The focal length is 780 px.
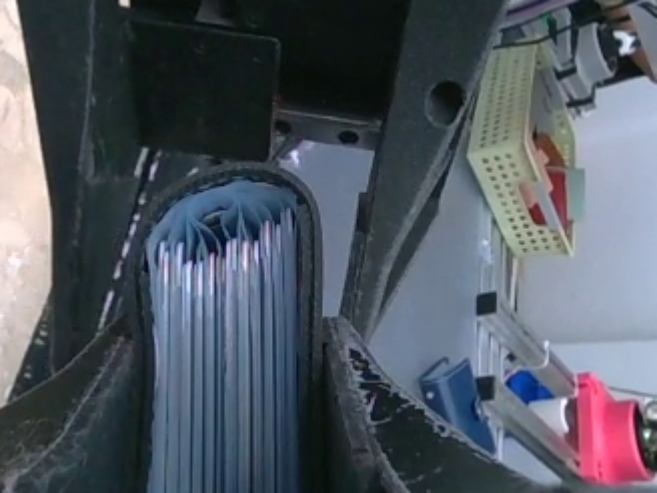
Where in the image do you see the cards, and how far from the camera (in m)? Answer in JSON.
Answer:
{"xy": [221, 397], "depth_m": 0.126}

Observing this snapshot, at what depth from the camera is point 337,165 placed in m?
0.775

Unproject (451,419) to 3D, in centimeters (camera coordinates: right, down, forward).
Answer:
(12.3, 17.4, 80.7)

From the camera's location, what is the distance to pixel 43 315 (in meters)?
0.469

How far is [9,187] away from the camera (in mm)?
464

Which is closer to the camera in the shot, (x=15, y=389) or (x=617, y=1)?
(x=15, y=389)

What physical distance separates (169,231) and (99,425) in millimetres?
42

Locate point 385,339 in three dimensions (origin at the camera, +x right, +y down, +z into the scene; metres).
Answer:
(0.055, 0.090, 0.777)

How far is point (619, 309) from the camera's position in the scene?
2.945 meters

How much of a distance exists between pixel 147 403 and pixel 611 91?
11.947 feet

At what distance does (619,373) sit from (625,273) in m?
0.466

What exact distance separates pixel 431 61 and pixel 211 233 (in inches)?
2.58

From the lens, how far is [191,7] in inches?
7.76

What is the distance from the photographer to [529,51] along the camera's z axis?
3.929 ft

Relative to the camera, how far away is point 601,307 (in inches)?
117.89

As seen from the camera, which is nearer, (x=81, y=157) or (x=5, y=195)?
(x=81, y=157)

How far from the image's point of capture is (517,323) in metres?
1.033

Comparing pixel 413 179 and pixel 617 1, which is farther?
pixel 617 1
